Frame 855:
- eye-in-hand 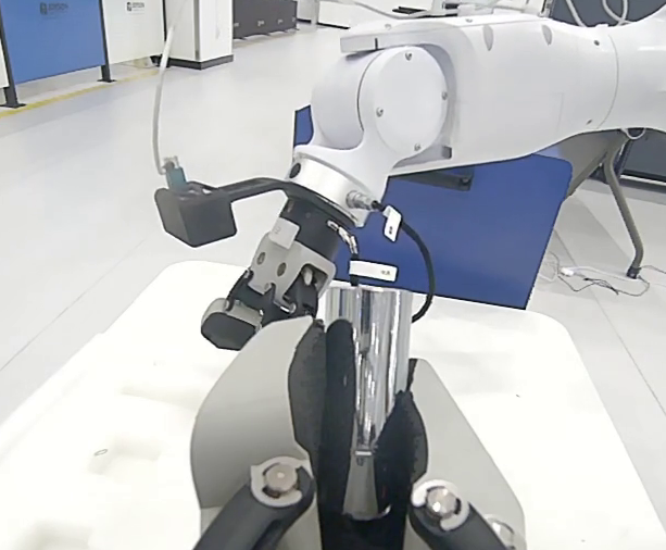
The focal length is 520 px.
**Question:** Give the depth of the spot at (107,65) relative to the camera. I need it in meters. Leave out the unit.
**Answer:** 5.28

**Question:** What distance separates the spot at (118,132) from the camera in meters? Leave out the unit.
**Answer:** 3.79

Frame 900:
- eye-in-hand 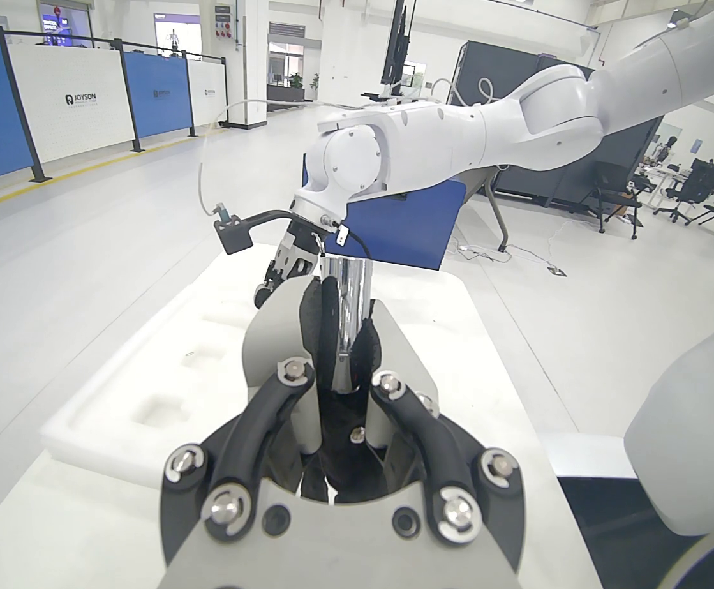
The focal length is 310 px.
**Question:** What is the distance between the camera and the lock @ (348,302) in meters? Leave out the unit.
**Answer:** 0.11

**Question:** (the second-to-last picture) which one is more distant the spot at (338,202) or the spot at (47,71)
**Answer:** spot at (47,71)

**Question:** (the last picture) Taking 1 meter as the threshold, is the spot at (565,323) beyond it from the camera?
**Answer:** Yes

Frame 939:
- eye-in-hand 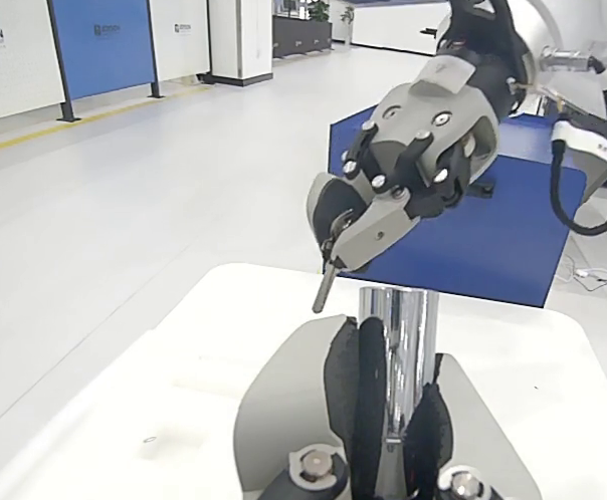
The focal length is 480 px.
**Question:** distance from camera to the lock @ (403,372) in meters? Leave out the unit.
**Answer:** 0.11

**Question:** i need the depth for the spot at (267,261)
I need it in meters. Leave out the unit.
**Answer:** 2.27

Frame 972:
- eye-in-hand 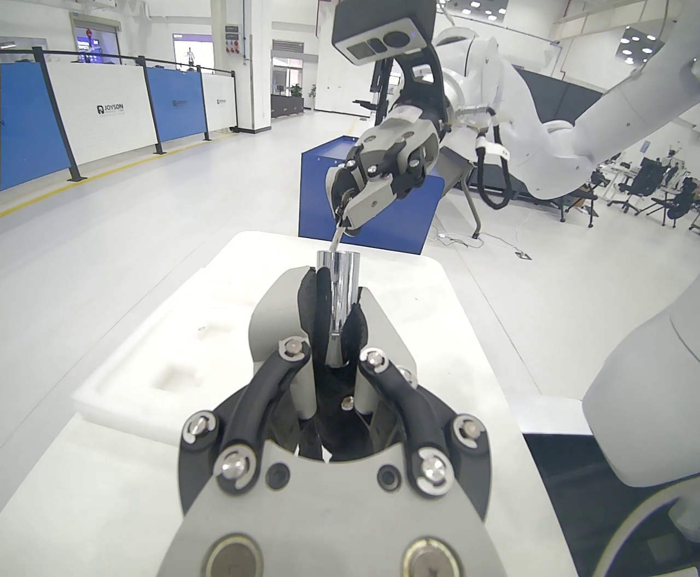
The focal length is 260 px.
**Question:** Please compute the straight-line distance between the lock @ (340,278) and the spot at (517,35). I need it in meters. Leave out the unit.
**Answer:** 8.30

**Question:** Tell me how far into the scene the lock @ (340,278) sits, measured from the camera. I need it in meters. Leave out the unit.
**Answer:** 0.12

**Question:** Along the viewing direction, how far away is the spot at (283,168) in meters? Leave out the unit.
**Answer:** 3.69

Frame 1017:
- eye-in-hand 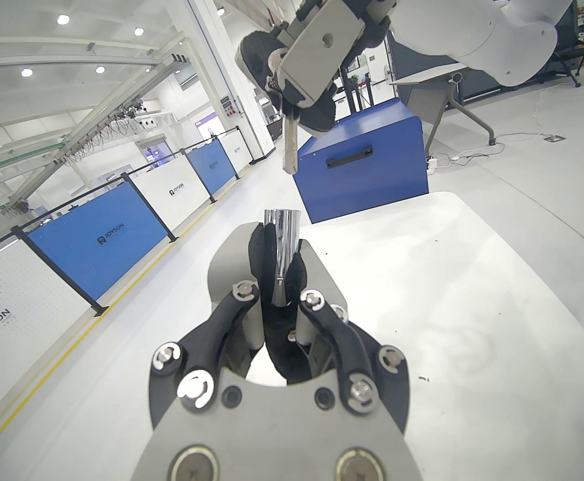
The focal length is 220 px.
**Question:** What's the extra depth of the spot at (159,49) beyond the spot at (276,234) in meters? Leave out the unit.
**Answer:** 4.41

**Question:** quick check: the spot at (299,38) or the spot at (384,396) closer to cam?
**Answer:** spot at (384,396)

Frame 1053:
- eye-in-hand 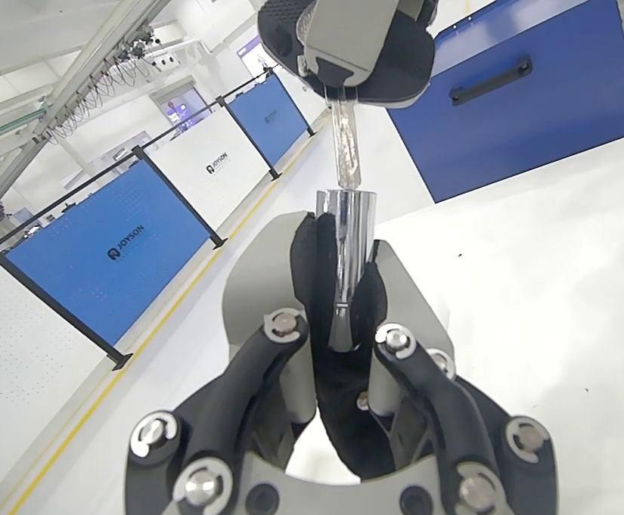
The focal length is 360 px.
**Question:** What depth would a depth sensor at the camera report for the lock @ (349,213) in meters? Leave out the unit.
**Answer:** 0.11

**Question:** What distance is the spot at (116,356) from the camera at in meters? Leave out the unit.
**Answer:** 2.84

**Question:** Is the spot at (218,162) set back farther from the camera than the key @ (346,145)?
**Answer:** Yes

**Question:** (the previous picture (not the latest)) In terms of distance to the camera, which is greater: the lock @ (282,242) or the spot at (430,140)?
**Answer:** spot at (430,140)

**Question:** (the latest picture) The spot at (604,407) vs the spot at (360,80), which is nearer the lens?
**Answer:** spot at (360,80)

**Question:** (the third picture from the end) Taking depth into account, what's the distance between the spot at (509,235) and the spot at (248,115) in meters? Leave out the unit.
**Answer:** 5.55

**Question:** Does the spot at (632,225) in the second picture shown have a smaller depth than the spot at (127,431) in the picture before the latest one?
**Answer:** No

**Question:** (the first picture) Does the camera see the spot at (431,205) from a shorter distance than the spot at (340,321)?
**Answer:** No

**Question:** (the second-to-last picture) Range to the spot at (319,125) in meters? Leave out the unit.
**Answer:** 0.11

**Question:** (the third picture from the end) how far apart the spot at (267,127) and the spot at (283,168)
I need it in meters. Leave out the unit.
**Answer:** 3.38

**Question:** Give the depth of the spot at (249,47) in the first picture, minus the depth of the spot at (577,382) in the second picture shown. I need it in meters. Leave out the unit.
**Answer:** 6.11

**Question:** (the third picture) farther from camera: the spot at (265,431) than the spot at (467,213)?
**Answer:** No

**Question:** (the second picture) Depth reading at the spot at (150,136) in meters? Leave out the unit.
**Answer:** 4.26

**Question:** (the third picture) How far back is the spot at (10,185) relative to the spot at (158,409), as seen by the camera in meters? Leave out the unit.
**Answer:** 2.54

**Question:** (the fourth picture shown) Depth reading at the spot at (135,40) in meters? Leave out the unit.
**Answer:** 4.22

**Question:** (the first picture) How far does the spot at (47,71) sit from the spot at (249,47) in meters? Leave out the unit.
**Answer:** 3.59

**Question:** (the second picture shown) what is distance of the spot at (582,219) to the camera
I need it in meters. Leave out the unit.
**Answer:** 4.07

